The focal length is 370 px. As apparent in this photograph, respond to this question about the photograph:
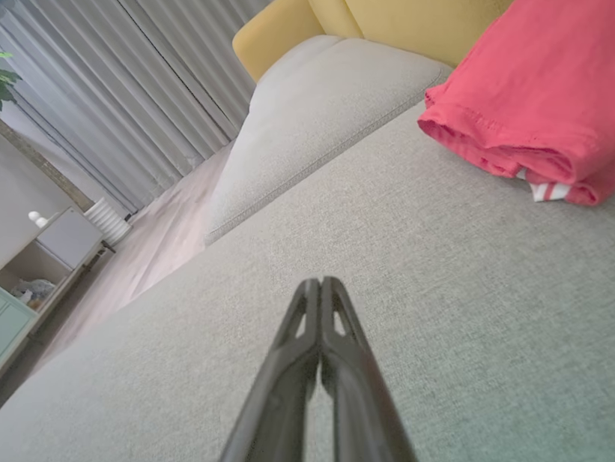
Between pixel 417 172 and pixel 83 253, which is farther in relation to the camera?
pixel 83 253

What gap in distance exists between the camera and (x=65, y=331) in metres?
2.167

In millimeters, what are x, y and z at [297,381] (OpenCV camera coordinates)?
(-2, 29, 70)

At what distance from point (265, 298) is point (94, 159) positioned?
4.087m

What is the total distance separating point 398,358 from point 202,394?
0.138 metres

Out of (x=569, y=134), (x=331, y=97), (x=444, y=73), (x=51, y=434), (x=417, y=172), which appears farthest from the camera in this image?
(x=331, y=97)

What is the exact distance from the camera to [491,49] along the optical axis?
24.8 cm

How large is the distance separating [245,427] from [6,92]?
365.2 centimetres

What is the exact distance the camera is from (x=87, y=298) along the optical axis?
2.436 metres

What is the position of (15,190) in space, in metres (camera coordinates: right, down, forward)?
(-2.270, -0.317, 2.900)

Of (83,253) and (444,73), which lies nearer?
(444,73)

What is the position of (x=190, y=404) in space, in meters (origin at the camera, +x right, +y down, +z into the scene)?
(-0.078, 0.115, 0.238)

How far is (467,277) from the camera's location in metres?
0.187

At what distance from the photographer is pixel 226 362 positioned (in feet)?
0.810

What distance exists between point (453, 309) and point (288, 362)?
0.131 metres

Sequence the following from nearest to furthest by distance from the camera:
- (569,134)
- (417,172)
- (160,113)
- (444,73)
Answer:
(569,134)
(417,172)
(444,73)
(160,113)

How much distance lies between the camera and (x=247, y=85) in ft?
11.526

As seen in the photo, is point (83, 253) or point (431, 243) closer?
point (431, 243)

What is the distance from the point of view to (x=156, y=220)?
2.919m

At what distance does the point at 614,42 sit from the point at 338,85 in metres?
0.648

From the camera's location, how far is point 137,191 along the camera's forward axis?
153.06 inches

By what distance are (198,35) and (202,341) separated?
11.850 ft

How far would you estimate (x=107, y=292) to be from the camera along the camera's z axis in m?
2.248
